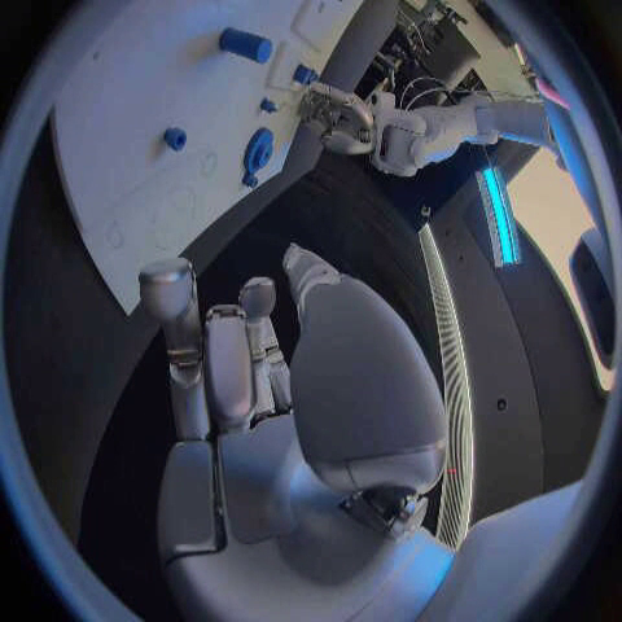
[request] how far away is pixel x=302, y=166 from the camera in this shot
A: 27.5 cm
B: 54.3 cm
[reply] B
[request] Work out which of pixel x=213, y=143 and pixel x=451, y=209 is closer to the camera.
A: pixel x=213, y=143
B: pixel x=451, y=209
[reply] A
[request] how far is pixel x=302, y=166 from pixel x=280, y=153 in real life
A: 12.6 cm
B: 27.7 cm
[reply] B
